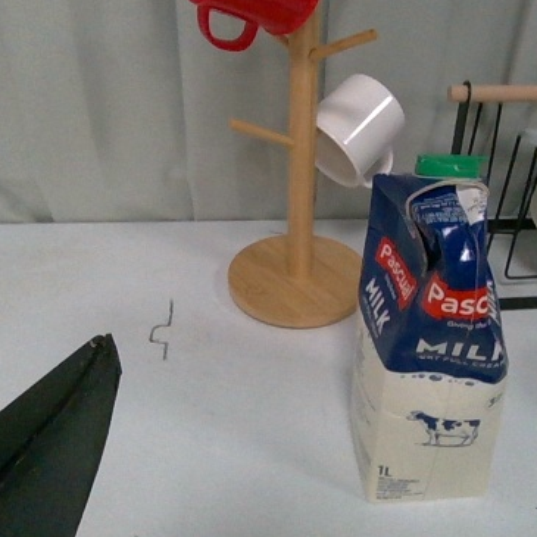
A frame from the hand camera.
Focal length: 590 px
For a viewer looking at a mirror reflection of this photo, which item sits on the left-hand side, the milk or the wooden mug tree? the milk
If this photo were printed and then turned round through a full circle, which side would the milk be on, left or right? right
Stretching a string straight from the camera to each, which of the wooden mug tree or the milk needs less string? the milk
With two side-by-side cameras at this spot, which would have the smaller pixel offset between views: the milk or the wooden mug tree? the wooden mug tree
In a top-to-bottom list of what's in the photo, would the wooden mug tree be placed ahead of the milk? yes
